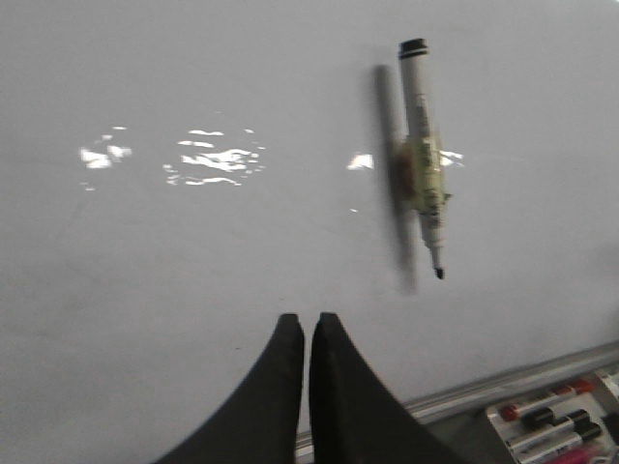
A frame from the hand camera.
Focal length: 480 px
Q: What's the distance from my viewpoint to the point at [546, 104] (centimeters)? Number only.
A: 32.7
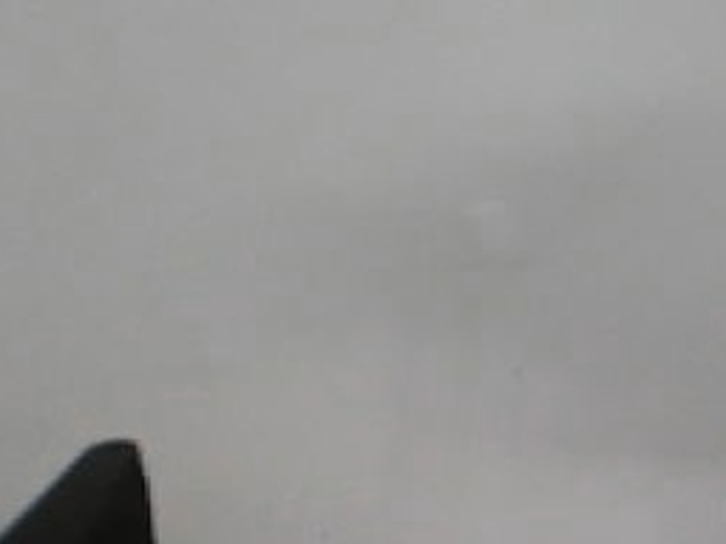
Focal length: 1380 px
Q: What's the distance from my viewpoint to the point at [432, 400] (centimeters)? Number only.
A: 24.4
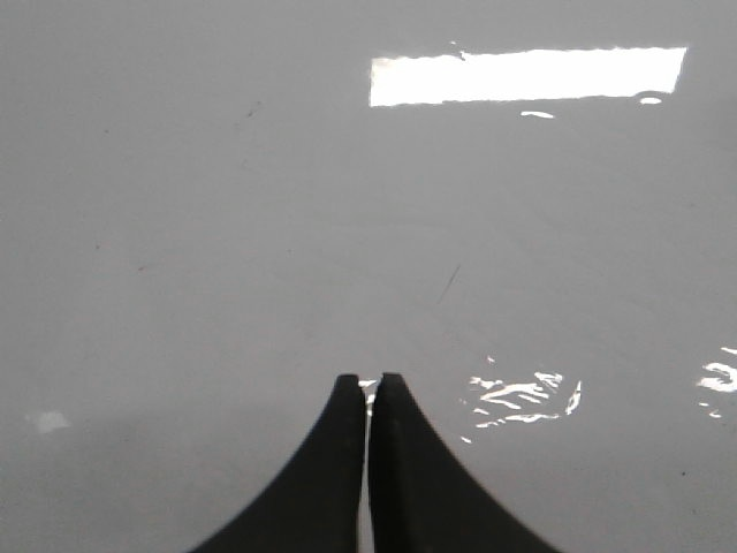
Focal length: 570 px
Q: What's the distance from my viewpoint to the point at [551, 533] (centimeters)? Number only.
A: 18.5
